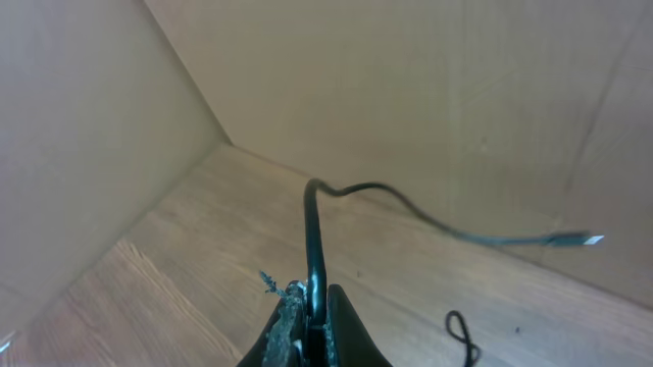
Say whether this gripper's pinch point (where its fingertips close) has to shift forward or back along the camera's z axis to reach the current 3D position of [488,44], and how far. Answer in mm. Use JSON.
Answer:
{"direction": "forward", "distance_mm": 233}

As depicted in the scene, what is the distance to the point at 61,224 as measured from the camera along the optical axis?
776 mm

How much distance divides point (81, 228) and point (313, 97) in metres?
0.69

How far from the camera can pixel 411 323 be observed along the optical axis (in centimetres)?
51.9

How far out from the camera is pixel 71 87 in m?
0.70

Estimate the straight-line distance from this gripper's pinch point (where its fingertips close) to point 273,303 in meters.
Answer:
0.56

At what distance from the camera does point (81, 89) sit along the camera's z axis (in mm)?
717

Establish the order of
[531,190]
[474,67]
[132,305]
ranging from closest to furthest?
[474,67]
[531,190]
[132,305]

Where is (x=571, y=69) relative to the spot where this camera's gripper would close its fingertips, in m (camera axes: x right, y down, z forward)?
(0.225, -0.136, 0.203)

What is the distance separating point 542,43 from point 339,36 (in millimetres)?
236

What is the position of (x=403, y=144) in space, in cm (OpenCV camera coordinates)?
(12.4, -5.8, 51.7)

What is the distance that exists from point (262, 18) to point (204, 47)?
0.795 ft

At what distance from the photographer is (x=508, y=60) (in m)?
0.33

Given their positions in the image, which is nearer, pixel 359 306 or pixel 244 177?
pixel 359 306

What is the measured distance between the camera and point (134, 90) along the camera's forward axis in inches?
31.67

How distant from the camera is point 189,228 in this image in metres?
0.82

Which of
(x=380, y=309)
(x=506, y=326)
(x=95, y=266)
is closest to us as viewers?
(x=506, y=326)

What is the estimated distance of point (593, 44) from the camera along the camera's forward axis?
0.27 meters

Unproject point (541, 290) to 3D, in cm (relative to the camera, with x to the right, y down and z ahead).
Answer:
(32.6, 16.3, 49.2)

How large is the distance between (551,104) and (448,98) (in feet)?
0.36

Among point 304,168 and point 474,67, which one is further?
point 304,168

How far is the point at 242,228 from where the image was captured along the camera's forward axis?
767 millimetres

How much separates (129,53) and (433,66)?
28.08 inches

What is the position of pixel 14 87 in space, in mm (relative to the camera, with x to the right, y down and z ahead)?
(-593, -181, 630)

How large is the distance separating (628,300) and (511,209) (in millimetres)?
194

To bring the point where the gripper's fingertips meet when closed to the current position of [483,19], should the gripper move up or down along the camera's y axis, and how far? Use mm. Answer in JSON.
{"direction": "up", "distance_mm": 189}
